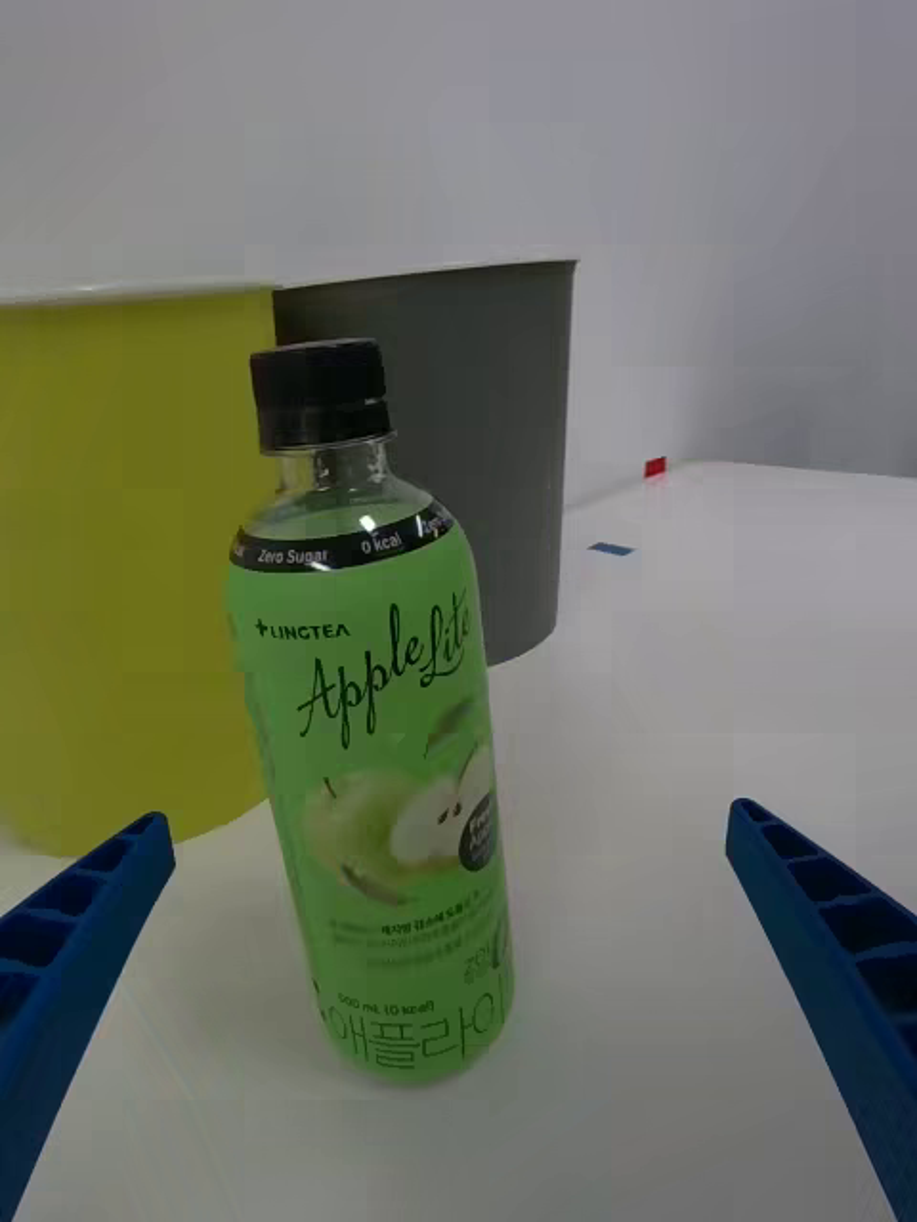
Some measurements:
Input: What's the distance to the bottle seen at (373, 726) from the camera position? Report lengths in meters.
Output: 0.173
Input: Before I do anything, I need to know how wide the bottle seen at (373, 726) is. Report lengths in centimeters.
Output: 5.9
